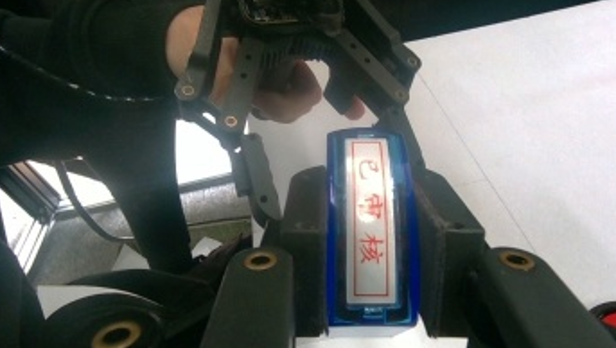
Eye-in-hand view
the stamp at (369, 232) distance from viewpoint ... 0.086 meters
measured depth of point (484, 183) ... 0.314 meters
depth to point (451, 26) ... 1.071 meters
